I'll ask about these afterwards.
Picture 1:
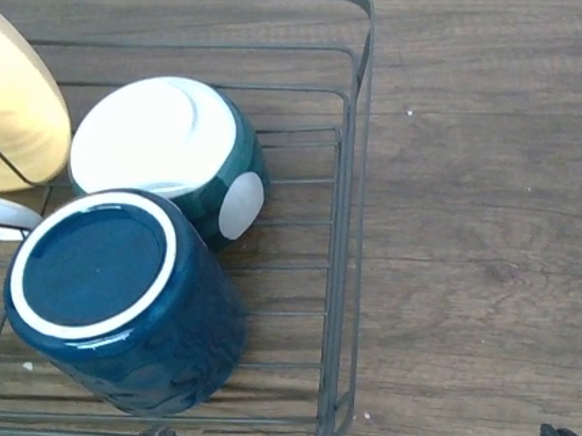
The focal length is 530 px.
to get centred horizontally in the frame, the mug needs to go right.
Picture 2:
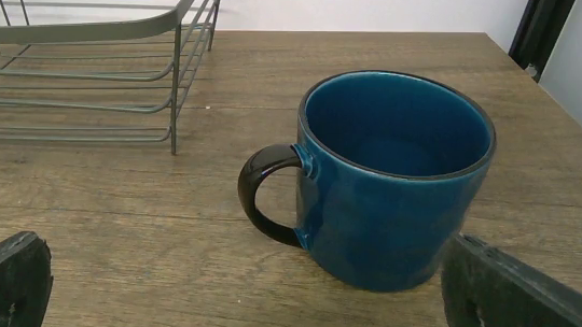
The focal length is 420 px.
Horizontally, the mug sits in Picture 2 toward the right.
